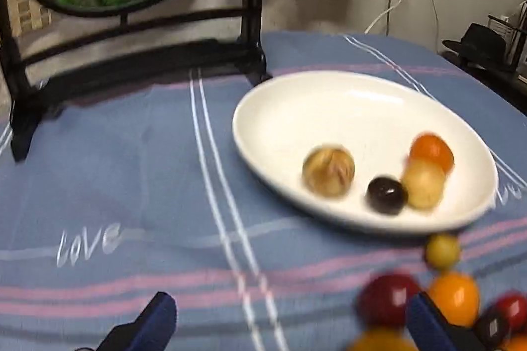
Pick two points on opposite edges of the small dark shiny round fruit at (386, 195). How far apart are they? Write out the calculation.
True size ≈ 3.1 cm
Edges: (367, 186), (404, 205)
Size in pixels = √((404 - 367)² + (205 - 186)²) = 42 px
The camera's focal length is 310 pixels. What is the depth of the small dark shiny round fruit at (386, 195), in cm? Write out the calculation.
Depth = focal length × true size / size in pixels = 310 × 3.1 / 42 = 22.9 cm
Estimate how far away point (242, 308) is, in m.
0.171
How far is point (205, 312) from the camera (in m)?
0.167
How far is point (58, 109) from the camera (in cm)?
33.3
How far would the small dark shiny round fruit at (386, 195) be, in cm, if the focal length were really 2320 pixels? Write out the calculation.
Depth = focal length × true size / size in pixels = 2320 × 3.1 / 42 = 171.2 cm
